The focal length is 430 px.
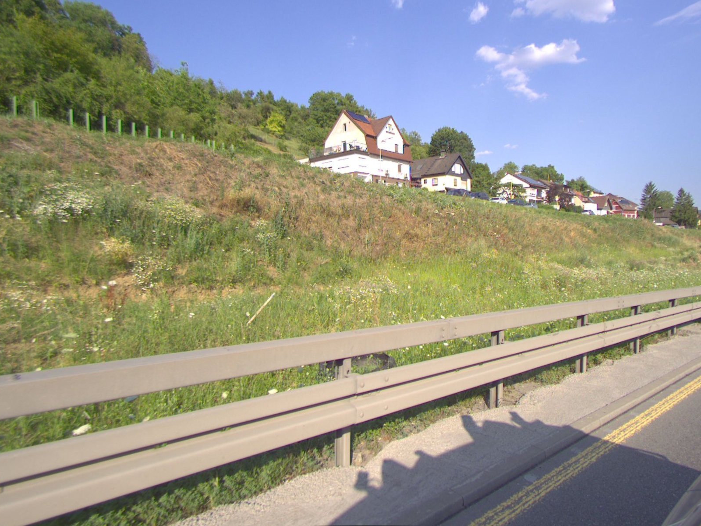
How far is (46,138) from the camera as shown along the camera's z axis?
13.7 meters

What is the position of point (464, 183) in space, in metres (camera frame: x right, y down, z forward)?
(20.71, -13.87, 77.84)

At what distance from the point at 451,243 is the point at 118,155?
14.5 m

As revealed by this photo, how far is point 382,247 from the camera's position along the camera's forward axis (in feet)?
61.2

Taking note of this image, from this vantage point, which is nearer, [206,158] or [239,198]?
[239,198]

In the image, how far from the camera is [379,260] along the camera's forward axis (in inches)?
663

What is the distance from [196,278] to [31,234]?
335 cm

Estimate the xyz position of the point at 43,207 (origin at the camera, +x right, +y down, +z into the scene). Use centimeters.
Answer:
(-670, -117, 975)

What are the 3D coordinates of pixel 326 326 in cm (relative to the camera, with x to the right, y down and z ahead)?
(-45, 115, 822)

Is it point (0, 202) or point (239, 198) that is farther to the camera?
point (239, 198)

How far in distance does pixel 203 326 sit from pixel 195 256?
595cm

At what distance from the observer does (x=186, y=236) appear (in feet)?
37.3

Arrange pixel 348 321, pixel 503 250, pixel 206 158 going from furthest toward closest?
pixel 503 250, pixel 206 158, pixel 348 321

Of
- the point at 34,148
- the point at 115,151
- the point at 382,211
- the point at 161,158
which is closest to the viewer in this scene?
the point at 34,148

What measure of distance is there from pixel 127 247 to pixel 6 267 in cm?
206

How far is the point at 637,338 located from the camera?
22.9ft

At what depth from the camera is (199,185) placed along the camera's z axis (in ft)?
50.4

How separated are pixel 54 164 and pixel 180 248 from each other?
463 centimetres

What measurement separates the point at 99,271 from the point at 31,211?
194 cm

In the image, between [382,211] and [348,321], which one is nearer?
[348,321]

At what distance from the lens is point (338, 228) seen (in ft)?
57.7

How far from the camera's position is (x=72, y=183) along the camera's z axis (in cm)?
1123

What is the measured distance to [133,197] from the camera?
1119 centimetres
